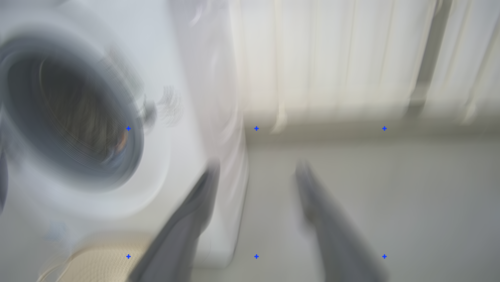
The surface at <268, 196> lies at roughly 800 millimetres from the camera.
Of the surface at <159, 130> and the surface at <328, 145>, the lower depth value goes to the surface at <159, 130>.
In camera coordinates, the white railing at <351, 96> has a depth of 1188 millimetres.
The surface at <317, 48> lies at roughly 1139 millimetres from the camera.
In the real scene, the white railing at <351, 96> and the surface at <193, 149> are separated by 1129 millimetres, point to point.
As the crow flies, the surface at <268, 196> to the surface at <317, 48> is 892 millimetres.
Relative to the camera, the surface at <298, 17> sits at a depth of 1088 millimetres.
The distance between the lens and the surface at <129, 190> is 469 millimetres.
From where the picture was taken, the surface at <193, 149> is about 377 millimetres away.
